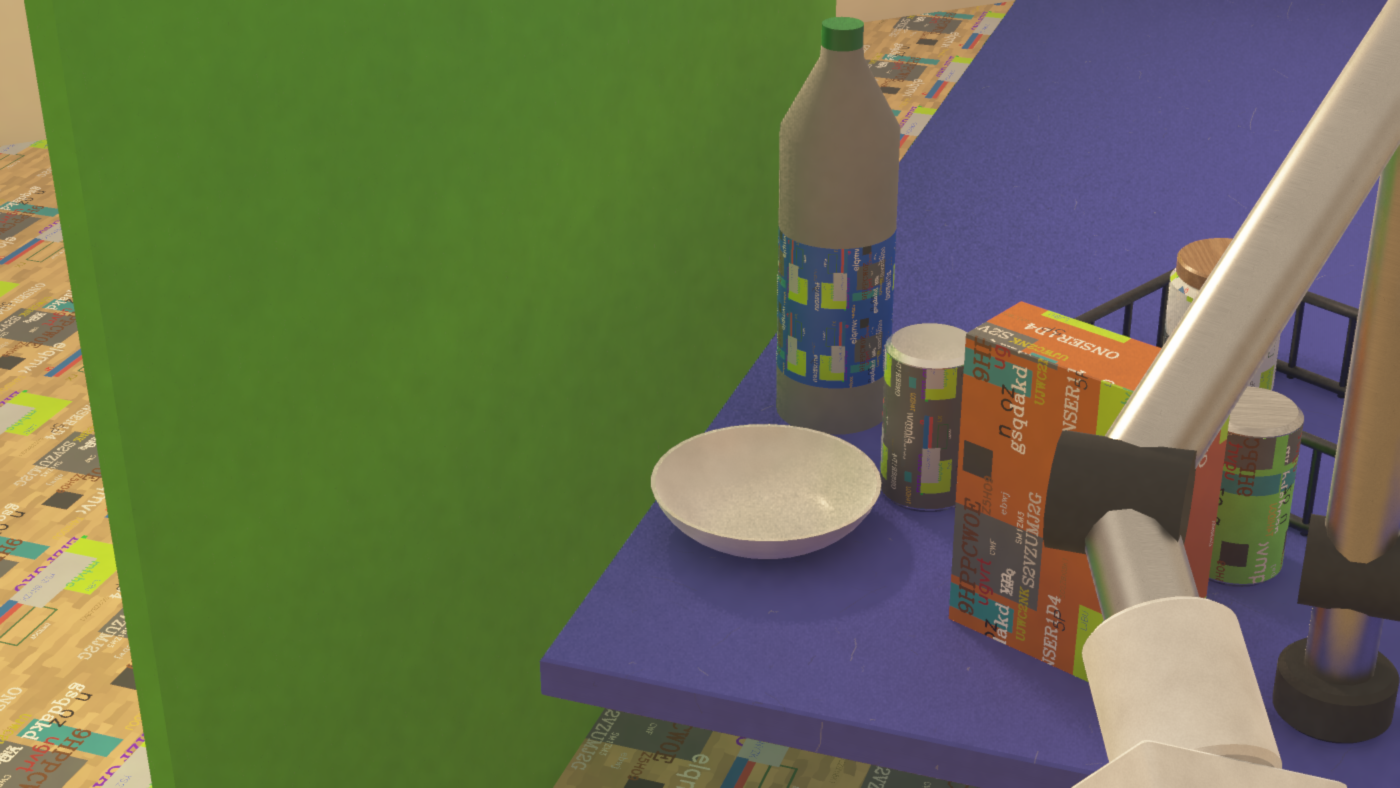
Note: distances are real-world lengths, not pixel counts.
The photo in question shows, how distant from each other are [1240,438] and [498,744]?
972 millimetres

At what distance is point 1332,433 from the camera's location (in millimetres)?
1590

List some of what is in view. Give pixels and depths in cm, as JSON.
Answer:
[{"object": "can", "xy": [922, 416], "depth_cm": 145.2}, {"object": "bottle", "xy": [836, 240], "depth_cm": 151.7}]

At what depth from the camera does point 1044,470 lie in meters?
1.271

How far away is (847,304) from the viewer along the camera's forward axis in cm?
154.1

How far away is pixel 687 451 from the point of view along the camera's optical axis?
4.935 feet

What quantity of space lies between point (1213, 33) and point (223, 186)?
4.562 ft

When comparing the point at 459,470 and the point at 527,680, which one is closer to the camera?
the point at 459,470

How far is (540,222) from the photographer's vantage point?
1.979 metres

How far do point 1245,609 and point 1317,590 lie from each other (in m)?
0.165

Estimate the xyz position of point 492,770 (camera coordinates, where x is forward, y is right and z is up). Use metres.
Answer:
(2.079, -0.207, -0.375)

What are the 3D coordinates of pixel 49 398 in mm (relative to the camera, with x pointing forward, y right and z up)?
(3051, -951, -7)

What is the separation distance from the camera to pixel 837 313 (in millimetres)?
1544

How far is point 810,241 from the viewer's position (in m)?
1.523

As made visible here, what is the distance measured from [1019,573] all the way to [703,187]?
1187 mm

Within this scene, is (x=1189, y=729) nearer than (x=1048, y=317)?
Yes

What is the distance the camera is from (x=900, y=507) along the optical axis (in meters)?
1.498

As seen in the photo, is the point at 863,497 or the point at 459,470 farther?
the point at 459,470
